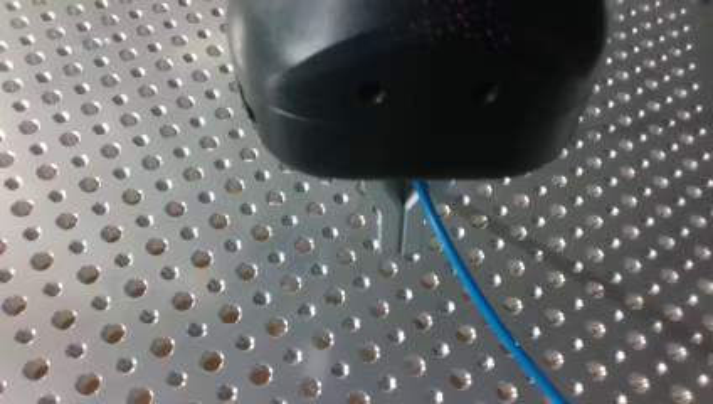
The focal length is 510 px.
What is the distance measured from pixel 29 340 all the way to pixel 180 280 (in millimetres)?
59

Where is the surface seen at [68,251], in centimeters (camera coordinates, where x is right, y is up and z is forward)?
(-12.4, -1.4, 21.7)

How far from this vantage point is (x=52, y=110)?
9.80 inches

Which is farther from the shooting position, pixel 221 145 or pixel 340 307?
pixel 221 145

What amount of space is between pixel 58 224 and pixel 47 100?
7.3 cm

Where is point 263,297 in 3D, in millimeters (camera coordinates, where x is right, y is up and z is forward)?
(-43, -34, 221)

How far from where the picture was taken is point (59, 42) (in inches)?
10.62

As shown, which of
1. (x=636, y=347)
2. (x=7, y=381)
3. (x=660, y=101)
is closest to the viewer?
(x=7, y=381)

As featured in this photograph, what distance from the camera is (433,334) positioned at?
0.737 feet

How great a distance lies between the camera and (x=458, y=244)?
0.248 meters

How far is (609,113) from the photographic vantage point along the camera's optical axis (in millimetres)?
310

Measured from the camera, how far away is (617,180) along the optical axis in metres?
0.284

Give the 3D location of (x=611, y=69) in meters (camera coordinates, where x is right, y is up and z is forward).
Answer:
(0.160, 0.095, 0.331)

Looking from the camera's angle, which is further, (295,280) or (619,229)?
(619,229)

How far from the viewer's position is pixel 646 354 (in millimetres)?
235

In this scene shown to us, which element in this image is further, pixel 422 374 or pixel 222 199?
pixel 222 199

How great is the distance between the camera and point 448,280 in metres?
0.238

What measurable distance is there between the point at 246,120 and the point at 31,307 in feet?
0.417

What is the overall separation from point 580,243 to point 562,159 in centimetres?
5.2

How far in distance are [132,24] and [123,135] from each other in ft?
0.254

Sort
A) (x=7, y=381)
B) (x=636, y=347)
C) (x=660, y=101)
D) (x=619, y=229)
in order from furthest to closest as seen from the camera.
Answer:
(x=660, y=101) > (x=619, y=229) > (x=636, y=347) > (x=7, y=381)

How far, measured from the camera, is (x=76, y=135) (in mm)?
246

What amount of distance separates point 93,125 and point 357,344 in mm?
165
